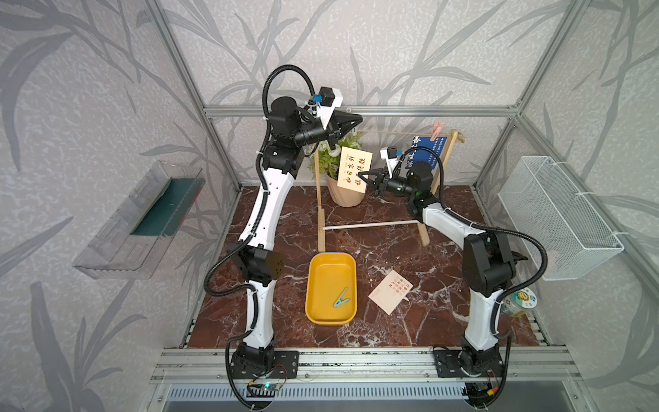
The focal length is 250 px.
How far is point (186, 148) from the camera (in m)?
0.896
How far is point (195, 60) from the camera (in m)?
0.836
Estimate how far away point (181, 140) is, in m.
0.872
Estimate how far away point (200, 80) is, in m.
0.883
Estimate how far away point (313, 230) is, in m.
1.063
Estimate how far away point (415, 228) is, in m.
1.067
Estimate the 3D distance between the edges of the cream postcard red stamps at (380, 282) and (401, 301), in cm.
9.3
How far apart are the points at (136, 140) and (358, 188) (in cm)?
64.0
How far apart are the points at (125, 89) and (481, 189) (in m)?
1.396
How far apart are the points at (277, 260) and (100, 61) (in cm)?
61.6
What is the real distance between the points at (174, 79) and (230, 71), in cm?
17.6
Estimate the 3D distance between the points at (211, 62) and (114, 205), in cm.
54.2
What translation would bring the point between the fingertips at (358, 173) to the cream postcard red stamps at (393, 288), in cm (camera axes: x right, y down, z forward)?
12.9, 39.9, 7.7
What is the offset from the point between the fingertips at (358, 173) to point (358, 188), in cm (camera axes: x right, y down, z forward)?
0.2, 4.7, 1.8
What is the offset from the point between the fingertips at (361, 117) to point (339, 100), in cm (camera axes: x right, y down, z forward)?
-5.5, -0.6, -9.6
